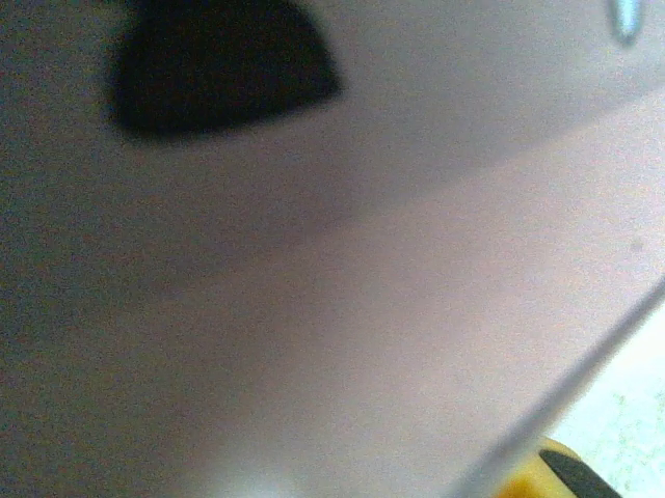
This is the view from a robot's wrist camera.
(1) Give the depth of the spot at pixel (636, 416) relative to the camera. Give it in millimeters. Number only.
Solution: 281
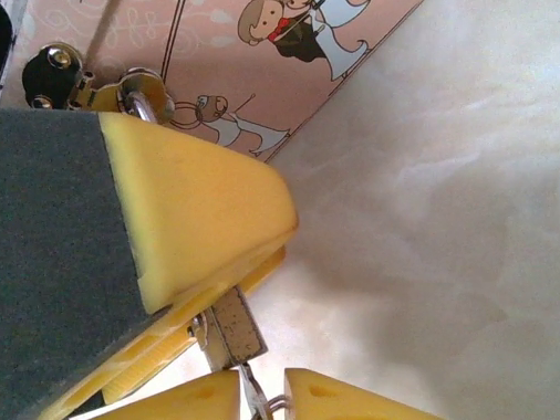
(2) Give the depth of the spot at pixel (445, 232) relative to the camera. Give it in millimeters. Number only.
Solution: 102
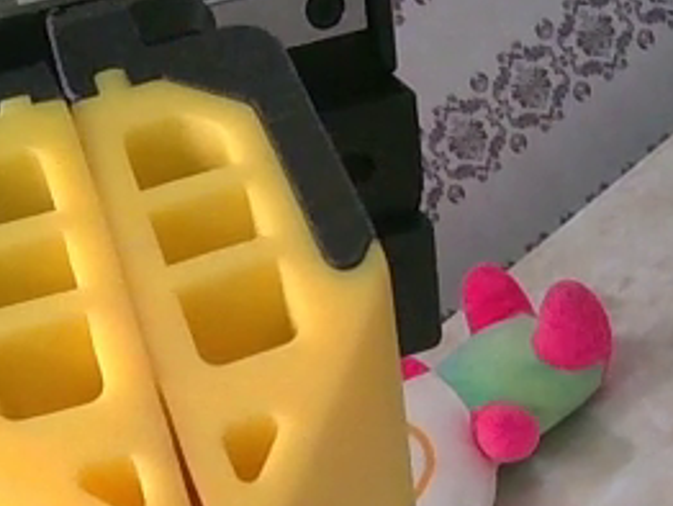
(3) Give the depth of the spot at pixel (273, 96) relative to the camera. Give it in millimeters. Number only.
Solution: 116
